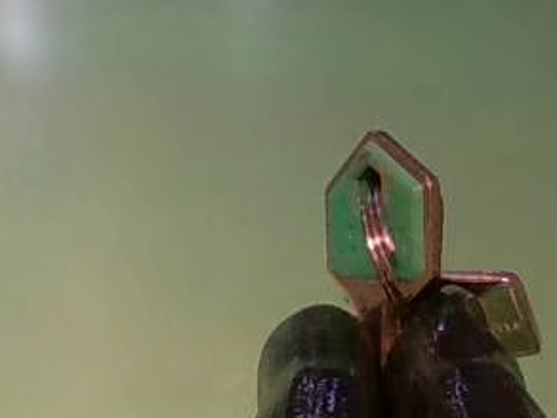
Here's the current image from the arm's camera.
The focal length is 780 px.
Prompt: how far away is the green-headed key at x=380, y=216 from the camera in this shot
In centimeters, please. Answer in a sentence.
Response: The green-headed key at x=380, y=216 appears at a camera distance of 9.9 centimeters.

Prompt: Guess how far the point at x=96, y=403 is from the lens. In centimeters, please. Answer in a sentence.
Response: The camera sees the point at x=96, y=403 at a depth of 20.6 centimeters.

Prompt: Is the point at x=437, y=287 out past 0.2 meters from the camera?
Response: nope

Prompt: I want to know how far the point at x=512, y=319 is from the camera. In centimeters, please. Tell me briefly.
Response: The point at x=512, y=319 is at a depth of 9.8 centimeters.

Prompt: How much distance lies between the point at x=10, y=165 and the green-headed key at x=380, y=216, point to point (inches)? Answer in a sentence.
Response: Measured point to point, the point at x=10, y=165 and the green-headed key at x=380, y=216 are 8.4 inches apart.

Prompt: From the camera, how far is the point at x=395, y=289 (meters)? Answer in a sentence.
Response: Relative to the camera, the point at x=395, y=289 sits at a depth of 0.094 meters.

